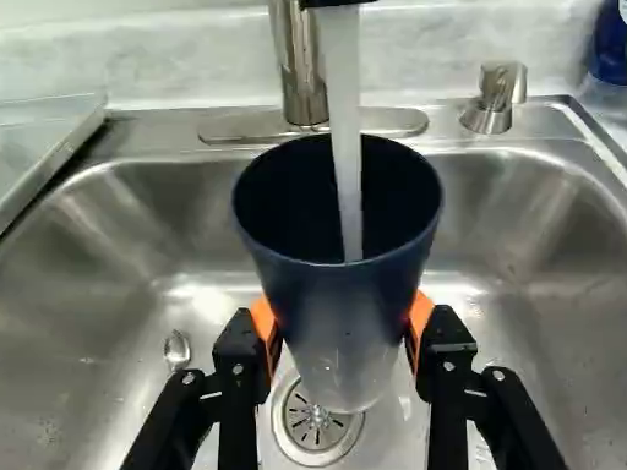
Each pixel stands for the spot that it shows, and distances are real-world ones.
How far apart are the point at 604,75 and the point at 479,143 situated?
15.5 centimetres

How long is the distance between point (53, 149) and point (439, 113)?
1.296 feet

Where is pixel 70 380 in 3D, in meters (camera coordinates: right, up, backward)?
(-0.244, -0.146, -0.304)

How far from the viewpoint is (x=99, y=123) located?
0.352 metres

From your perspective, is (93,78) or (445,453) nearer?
(445,453)

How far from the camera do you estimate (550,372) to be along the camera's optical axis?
9.96 inches

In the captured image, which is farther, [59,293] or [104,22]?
[104,22]

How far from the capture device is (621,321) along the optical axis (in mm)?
181

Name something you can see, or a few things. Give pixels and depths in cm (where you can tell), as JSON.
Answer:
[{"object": "shallow tray", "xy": [11, 170], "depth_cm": 30.8}, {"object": "sink", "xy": [538, 268], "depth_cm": 26.2}, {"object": "dark blue cup", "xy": [336, 317]}]

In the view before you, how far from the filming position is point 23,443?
0.256m

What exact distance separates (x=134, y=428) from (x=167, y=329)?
4.37 inches

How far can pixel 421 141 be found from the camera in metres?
0.275

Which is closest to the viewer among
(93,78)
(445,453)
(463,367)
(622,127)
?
(445,453)

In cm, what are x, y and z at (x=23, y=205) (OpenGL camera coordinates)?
(-25.3, 2.6, -27.2)

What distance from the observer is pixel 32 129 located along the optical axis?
1.191 ft

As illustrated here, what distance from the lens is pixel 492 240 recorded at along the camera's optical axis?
300 mm

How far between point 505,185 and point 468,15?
18.4 cm

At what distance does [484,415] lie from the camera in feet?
0.337
